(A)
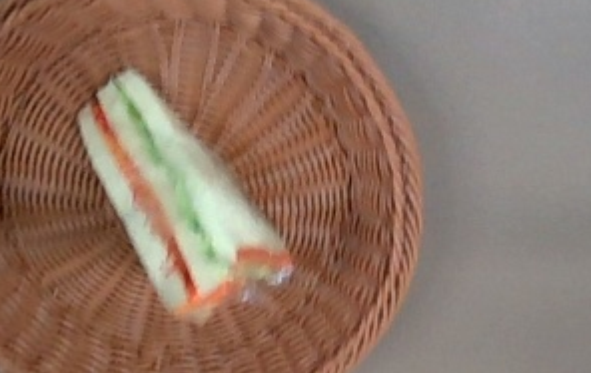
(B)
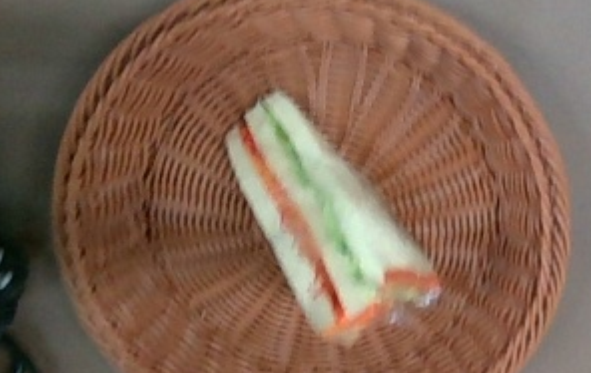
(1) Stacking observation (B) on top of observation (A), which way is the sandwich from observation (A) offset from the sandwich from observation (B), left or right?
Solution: left
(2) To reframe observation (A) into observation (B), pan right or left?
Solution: left
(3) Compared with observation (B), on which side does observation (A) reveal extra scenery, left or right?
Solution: right
